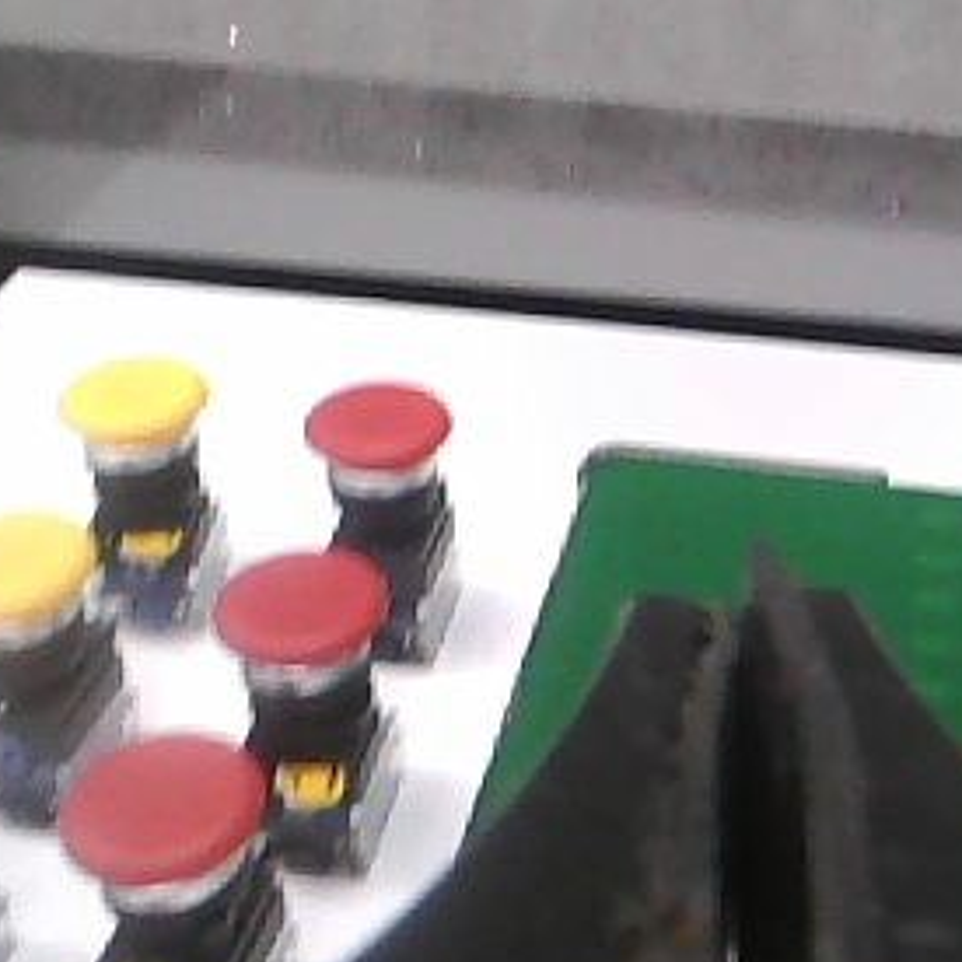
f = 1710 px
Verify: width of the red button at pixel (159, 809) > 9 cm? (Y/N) N
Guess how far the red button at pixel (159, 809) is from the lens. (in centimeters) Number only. 34.3
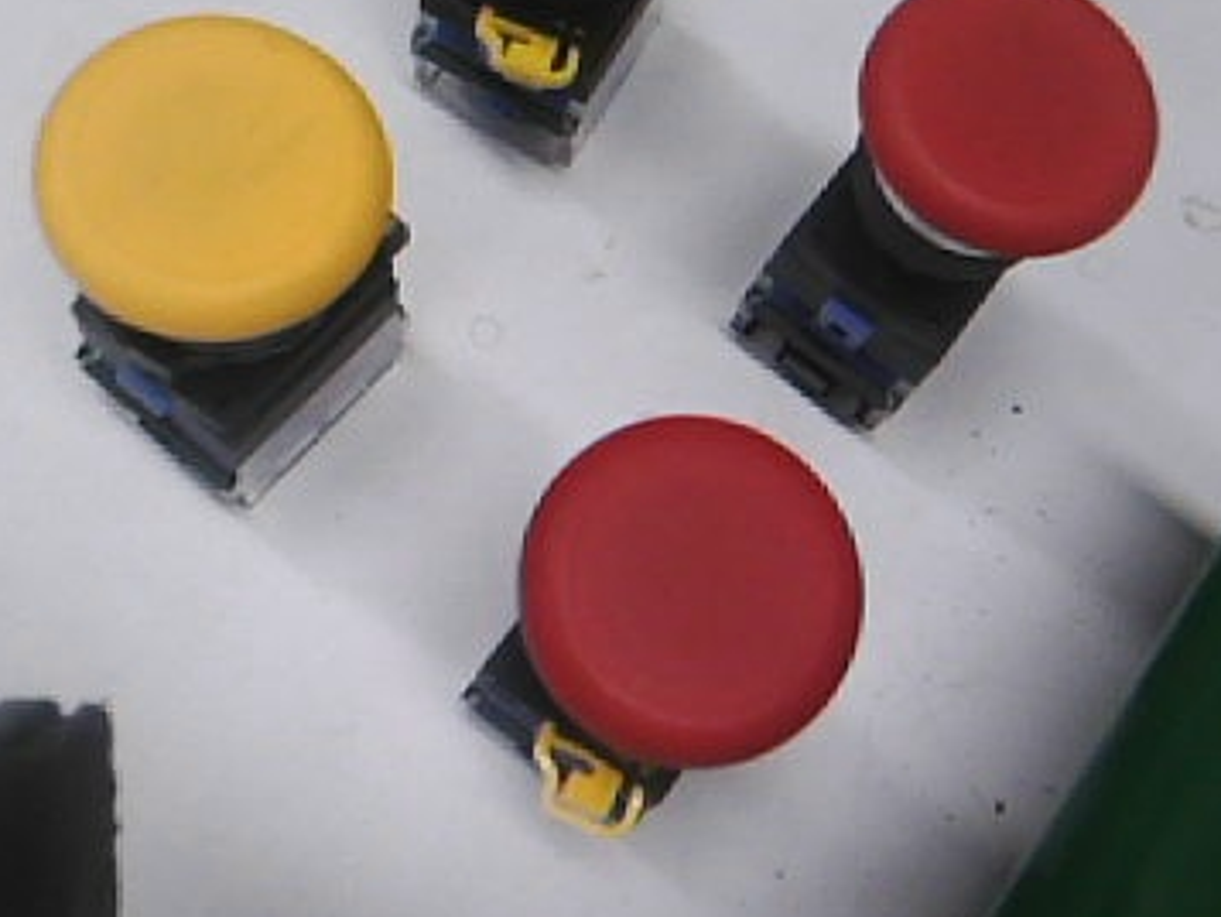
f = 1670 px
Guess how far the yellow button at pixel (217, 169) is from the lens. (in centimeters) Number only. 18.5
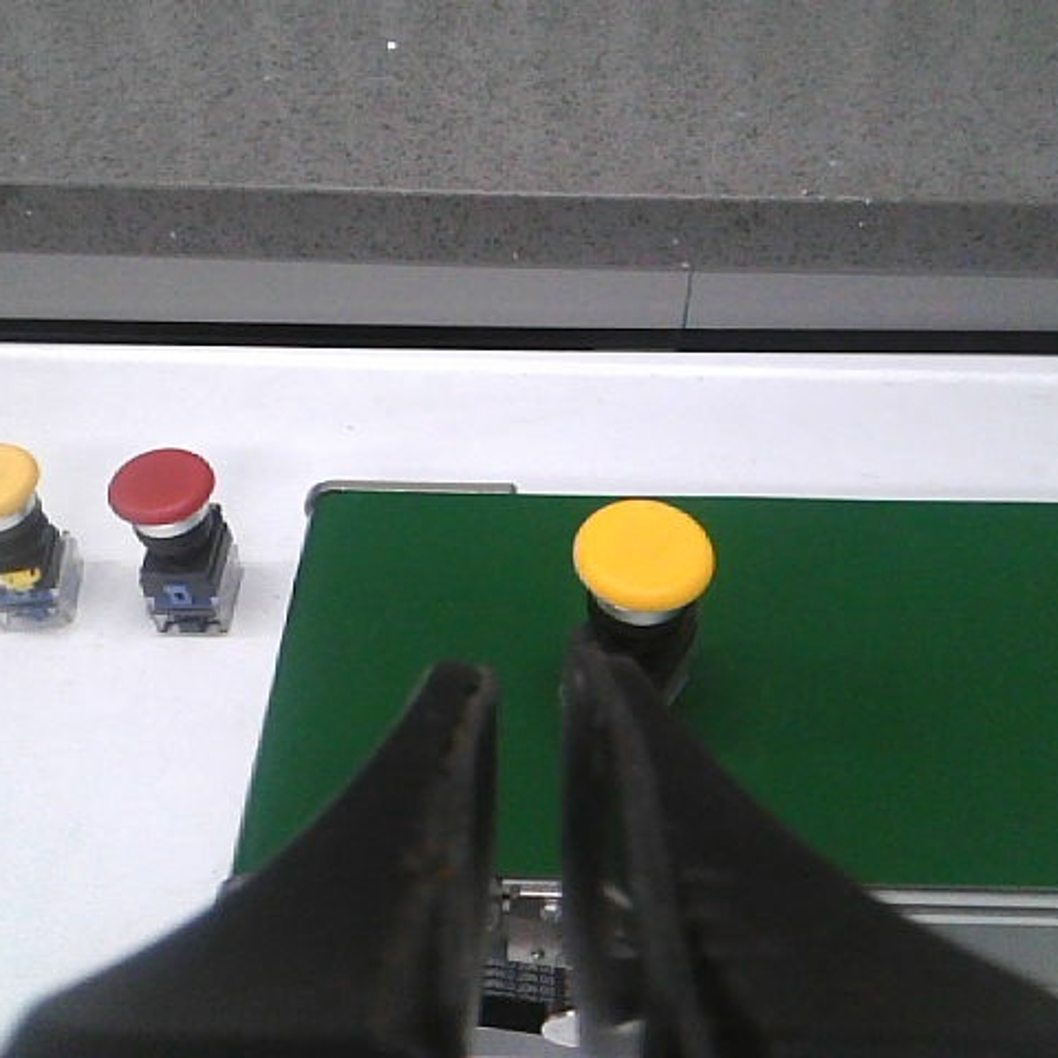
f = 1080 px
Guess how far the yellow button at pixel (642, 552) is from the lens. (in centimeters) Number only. 30.4
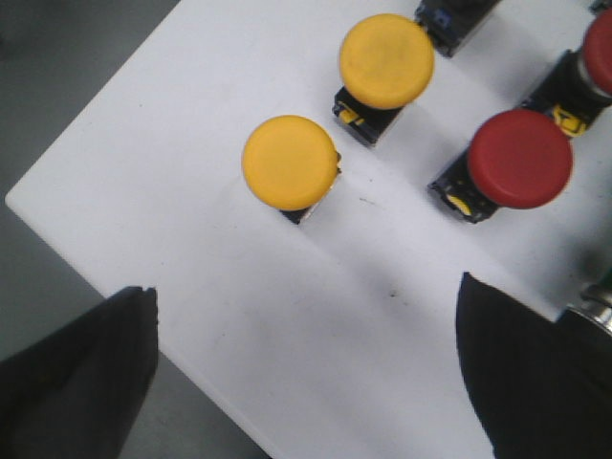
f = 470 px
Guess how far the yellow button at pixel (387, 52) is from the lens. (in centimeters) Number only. 18.4
